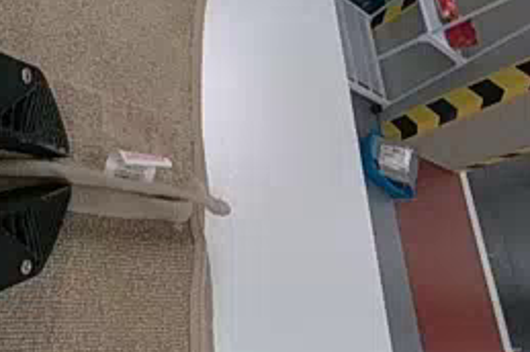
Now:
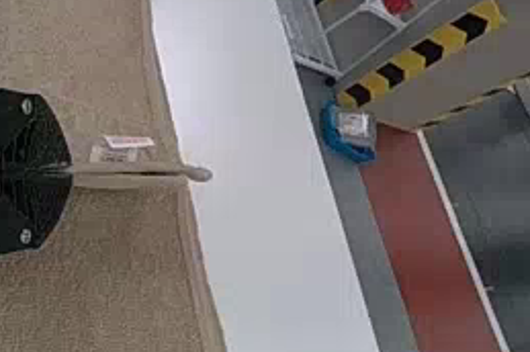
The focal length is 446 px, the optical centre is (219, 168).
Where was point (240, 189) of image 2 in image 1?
[278, 266]
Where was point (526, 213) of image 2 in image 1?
out of view
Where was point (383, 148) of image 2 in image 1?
[423, 186]
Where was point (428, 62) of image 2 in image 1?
[485, 103]
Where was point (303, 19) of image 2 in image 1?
[357, 41]
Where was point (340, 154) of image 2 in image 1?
[377, 187]
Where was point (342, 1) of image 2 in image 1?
[401, 28]
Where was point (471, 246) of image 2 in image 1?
[503, 302]
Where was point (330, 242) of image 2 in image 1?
[375, 336]
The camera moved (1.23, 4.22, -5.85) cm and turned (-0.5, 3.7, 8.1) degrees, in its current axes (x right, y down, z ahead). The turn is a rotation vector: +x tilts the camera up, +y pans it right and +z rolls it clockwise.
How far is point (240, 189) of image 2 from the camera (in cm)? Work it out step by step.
Same point in image 1: (278, 266)
Lens distortion: small
Without the rotation = (278, 266) rotated by (0.5, -3.7, -8.1) degrees = (262, 254)
Parallax in y = 254 - 189 = 65 px
Pixels from centre = 254 - 168 = 86 px
Depth = (focal length * move down - pixels from centre * move ahead) / parallax = (446 * 4.22 - 86 * (-5.85)) / 65 = (1882.12 - (-503.1)) / 65 = 2385.22 / 65 = 36.7 cm
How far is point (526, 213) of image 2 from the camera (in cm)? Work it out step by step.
Same point in image 1: out of view, so can't triangulate
Depth: about 372.1 cm
